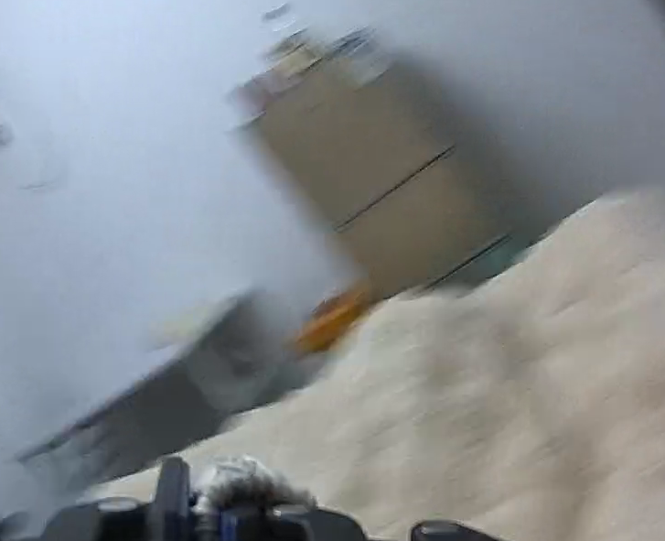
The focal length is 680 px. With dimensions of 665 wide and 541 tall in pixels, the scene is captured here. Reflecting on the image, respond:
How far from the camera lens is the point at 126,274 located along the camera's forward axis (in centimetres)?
230.4

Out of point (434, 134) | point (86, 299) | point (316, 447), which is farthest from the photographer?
point (86, 299)

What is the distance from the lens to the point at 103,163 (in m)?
2.176

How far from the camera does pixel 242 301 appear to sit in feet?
7.152

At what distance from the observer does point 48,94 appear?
7.051ft

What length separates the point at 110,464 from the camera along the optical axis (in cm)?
241.5

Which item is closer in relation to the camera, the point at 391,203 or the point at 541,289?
the point at 541,289

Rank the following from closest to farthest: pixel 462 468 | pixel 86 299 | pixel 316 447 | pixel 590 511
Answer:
pixel 590 511, pixel 462 468, pixel 316 447, pixel 86 299

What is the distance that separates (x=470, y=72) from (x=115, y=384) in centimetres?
171.2

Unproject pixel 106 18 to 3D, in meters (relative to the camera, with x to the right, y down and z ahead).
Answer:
(-0.689, -0.819, 1.983)

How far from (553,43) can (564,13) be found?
0.287 feet

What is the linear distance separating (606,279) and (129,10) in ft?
5.881

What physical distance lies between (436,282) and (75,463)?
154.5 centimetres

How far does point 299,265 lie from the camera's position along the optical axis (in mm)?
2097

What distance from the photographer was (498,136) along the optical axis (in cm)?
178.2

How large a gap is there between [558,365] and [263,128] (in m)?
1.167

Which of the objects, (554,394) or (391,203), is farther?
(391,203)

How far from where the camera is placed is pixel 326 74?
4.964 ft

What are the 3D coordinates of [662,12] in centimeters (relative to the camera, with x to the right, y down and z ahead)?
(87.6, -66.3, 151.6)

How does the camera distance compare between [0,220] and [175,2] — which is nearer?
[175,2]

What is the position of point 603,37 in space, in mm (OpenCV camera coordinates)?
(720, -601, 1592)

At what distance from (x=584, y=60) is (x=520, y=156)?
0.319 meters

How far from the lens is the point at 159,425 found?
232.8 cm
